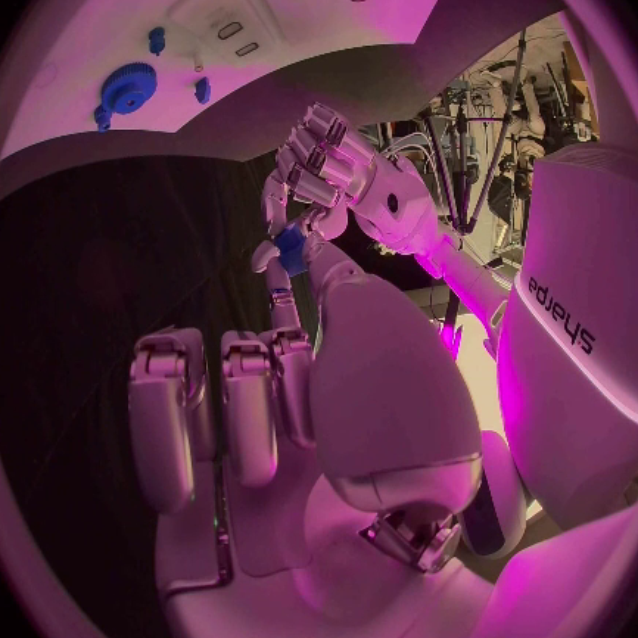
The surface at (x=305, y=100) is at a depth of 30.2 cm.
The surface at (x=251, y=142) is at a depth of 45.9 cm.
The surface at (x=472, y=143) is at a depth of 90.2 cm.
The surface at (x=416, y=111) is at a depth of 39.9 cm.
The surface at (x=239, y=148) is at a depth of 47.4 cm.
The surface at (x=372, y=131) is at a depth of 145.5 cm.
